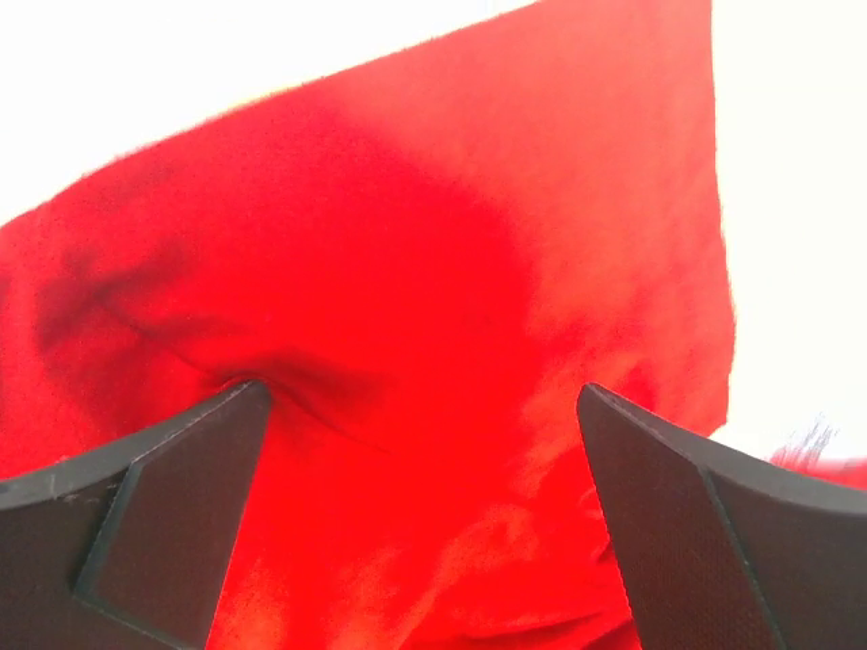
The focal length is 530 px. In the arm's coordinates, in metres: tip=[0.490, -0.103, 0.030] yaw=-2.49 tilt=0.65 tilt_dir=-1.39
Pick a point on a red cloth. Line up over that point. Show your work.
Red cloth: at (462, 229)
Going straight down, the gripper lands at: (407, 381)
Offset right in the picture ≈ 0.016 m
Offset up in the picture ≈ 0.043 m
Picture right, in the arm's axes = (cos(yaw), sin(yaw)) = (cos(-2.49), sin(-2.49)) = (-0.795, -0.606)
Picture up, in the arm's axes = (-sin(yaw), cos(yaw)) = (0.606, -0.795)
Move = offset right · picture right + offset up · picture up = 0.016 · (-0.795, -0.606) + 0.043 · (0.606, -0.795) = (0.013, -0.044) m
Target = tip + move = (0.490, -0.103) + (0.013, -0.044) = (0.503, -0.147) m
Distance to move = √(0.013² + (-0.044)²) = 0.046 m
Lined up before moving (within 0.02 m)? 0.046 ≥ 0.02, so no
